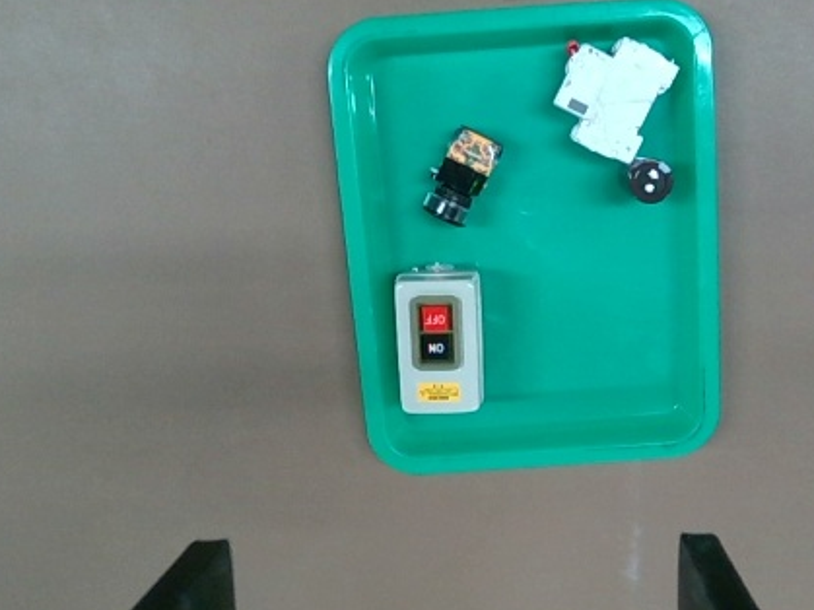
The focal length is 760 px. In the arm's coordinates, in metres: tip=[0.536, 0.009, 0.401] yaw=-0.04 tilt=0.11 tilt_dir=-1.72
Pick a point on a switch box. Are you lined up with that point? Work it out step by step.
Switch box: at (438, 311)
Going straight down, the gripper lands at: (500, 241)
Error right in the image: about -0.041 m
Error up in the image: about -0.040 m
Image right, in the arm's axes = (cos(yaw), sin(yaw)) = (cos(-0.04), sin(-0.04)) = (0.999, -0.040)
Image up, in the arm's axes = (-sin(yaw), cos(yaw)) = (0.040, 0.999)
Move = error right * image right + error up * image up = -0.041 * (0.999, -0.040) + (-0.040) * (0.040, 0.999) = (-0.043, -0.038) m
Goal = tip + move = (0.536, 0.009) + (-0.043, -0.038) = (0.493, -0.029) m
Distance to move = sqrt((-0.043)^2 + (-0.038)^2) = 0.057 m
Lined up (within 0.02 m)? 0.057 >= 0.02, so no
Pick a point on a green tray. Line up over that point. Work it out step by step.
Green tray: at (599, 278)
Going straight down, the gripper lands at: (500, 241)
Error right in the image: about 0.074 m
Error up in the image: about -0.030 m
Image right, in the arm's axes = (cos(yaw), sin(yaw)) = (cos(-0.04), sin(-0.04)) = (0.999, -0.040)
Image up, in the arm's axes = (-sin(yaw), cos(yaw)) = (0.040, 0.999)
Move = error right * image right + error up * image up = 0.074 * (0.999, -0.040) + (-0.030) * (0.040, 0.999) = (0.073, -0.033) m
Goal = tip + move = (0.536, 0.009) + (0.073, -0.033) = (0.609, -0.024) m
Distance to move = sqrt(0.073^2 + (-0.033)^2) = 0.080 m
Lined up already (within 0.02 m)? 0.080 >= 0.02, so no
